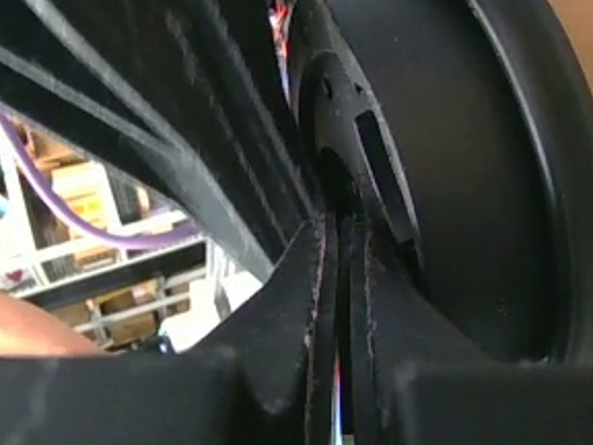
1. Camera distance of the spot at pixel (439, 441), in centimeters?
About 3.4 cm.
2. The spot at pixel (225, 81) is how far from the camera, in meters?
About 0.138 m.
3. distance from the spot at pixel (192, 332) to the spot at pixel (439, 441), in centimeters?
About 106.3 cm.
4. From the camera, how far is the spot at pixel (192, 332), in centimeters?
About 108.0 cm.
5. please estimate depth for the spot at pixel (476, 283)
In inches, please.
About 4.3 in.
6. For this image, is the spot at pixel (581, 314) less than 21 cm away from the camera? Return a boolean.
True
